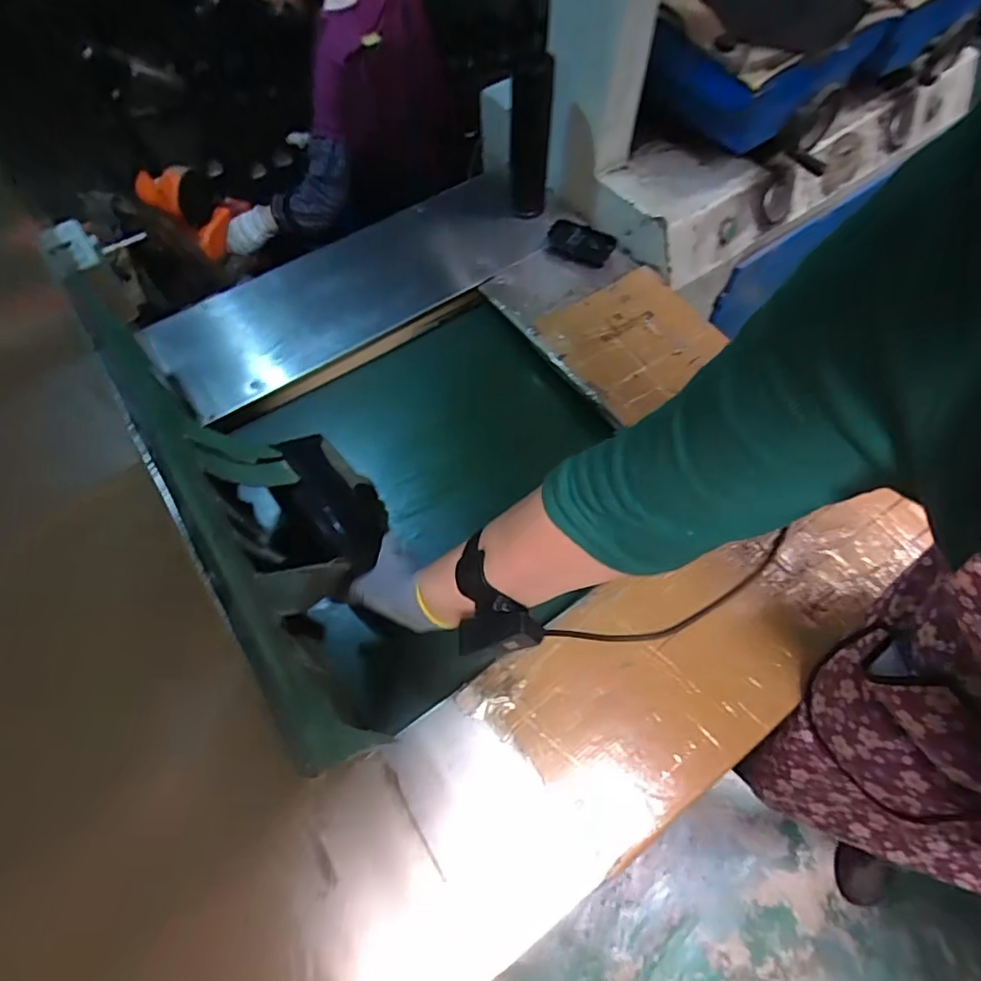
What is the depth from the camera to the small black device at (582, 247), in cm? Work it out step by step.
Edge pixels: (548, 231), (614, 251)
True size across the line of sight ≈ 11.5 cm
Apparent size = √((614 − 548)² + (251 − 231)²) = 69 px
Focal length ≈ 560 px
Depth = focal length × true size / apparent size = 560 × 11.5 / 69 = 93.3 cm
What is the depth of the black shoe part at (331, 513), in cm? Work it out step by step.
Edge pixels: (281, 442), (373, 566)
True size across the line of sight ≈ 20.0 cm
Apparent size = √((373 − 281)² + (566 − 442)²) = 154 px
Depth = focal length × true size / apparent size = 560 × 20.0 / 154 = 72.7 cm
